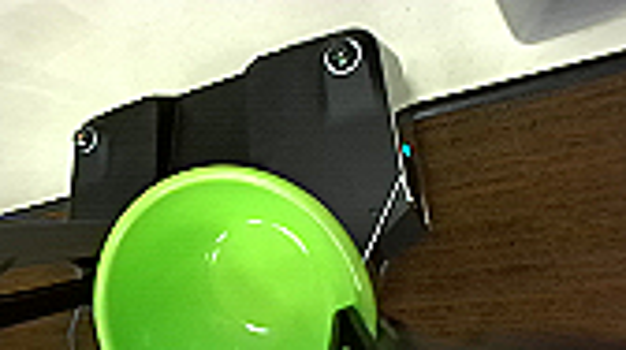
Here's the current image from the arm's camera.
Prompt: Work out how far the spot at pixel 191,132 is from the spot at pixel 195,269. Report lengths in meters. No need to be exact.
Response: 0.51m

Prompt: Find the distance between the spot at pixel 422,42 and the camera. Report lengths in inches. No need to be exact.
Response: 28in

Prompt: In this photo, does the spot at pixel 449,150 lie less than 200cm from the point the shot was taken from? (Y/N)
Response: Y

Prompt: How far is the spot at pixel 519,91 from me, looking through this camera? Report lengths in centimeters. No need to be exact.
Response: 69cm

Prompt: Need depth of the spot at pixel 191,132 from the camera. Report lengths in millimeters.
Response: 638mm

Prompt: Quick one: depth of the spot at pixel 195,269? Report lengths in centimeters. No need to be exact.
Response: 17cm

